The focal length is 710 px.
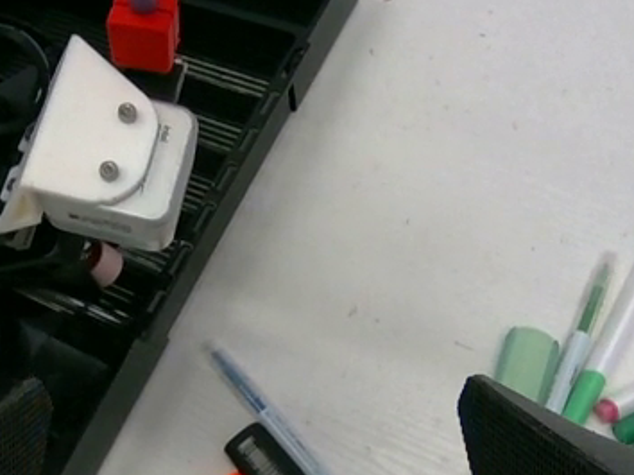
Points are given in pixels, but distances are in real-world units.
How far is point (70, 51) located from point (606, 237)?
1.033 ft

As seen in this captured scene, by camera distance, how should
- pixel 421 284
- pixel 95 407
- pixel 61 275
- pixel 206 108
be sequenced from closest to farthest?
pixel 61 275 → pixel 95 407 → pixel 421 284 → pixel 206 108

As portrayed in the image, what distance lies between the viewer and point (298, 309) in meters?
0.402

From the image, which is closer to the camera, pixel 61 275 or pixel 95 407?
pixel 61 275

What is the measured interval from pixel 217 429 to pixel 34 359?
0.116 metres

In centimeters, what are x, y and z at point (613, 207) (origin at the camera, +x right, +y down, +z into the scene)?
(16.9, -1.7, 42.0)

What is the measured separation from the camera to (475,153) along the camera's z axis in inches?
17.39

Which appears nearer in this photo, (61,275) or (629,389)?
(61,275)

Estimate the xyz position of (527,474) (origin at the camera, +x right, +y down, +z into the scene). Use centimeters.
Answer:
(3.4, 3.9, 11.5)

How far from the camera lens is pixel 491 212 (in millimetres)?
423

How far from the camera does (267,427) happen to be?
0.365 m

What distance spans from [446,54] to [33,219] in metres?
0.330

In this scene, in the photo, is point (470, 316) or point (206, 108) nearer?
point (470, 316)

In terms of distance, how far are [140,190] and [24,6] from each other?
1.221ft

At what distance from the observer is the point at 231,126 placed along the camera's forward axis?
45.2 centimetres

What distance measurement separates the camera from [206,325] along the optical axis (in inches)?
15.75

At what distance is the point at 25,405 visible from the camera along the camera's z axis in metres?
0.130

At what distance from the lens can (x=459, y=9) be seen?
19.43 inches

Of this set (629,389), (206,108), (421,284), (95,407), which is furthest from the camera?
(206,108)

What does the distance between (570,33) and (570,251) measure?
0.158 metres

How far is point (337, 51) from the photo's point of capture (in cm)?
48.5

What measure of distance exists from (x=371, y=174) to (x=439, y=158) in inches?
1.67

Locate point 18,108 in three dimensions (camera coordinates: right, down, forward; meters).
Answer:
(-0.109, -0.047, 0.253)
